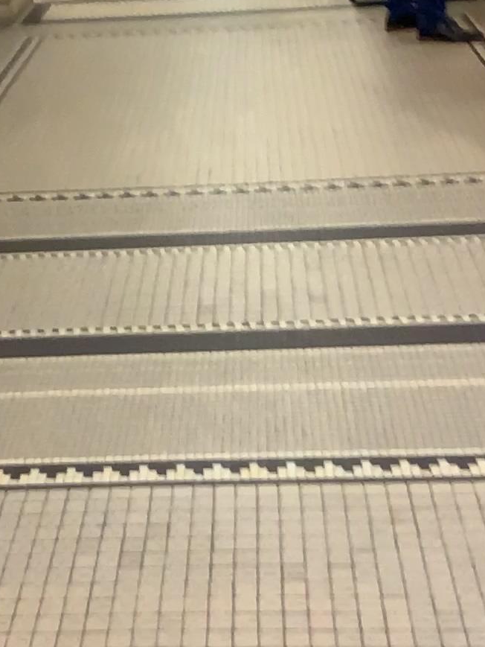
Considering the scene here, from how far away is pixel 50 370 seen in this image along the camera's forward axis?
9.62 feet

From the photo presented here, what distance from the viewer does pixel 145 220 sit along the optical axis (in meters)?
3.76

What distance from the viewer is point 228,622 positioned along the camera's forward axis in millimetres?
2133

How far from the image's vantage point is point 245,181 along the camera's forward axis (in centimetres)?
401

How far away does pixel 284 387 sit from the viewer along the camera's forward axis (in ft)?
9.25

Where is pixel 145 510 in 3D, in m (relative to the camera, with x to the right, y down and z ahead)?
(-0.19, 0.37, 2.40)

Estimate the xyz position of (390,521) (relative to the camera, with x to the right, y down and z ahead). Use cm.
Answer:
(28, 38, 235)

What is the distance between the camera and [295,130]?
445 cm

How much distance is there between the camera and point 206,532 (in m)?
2.34

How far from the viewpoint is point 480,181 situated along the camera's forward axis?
3915 millimetres

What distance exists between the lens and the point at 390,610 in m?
2.14
